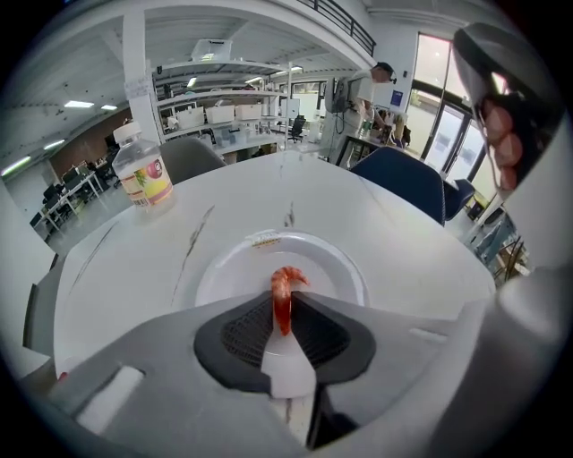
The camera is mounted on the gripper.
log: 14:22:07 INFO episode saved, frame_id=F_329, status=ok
Has the point located at [266, 240] got more than 7 inches of space between it and the camera?
Answer: nope
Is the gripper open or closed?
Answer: Closed on a shrimp
At what distance from the camera does point [402, 162] appear (inches)? A rough figure will do. Answer in a sentence.
Answer: Along the camera's viewing axis, point [402, 162] is 15 inches out.
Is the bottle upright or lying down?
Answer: The bottle is standing upright.
how far away is the white plate located at [331, 268] from the camera in this shot
(Unit: inches) A rough figure will do. Answer in a sentence.
Answer: The z-distance from the camera to the white plate located at [331, 268] is 5 inches.
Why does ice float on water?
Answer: Ice floats because it is less dense than liquid water.
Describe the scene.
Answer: A gripper is at a white table with faint dark veining, with a shrimp between its dark jaws and a white plate just beyond. A plastic bottle with a colourful label stands on the table, and chairs are around it. Behind is a bright workspace with shelves, desks and tall windows.
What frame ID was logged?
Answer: F_329
What's the spatial distance between point [390, 252] and the point located at [266, 240] (inches)? A rough figure will do. Answer in a sentence.
Answer: The distance from point [390, 252] to the point located at [266, 240] is 6 inches.
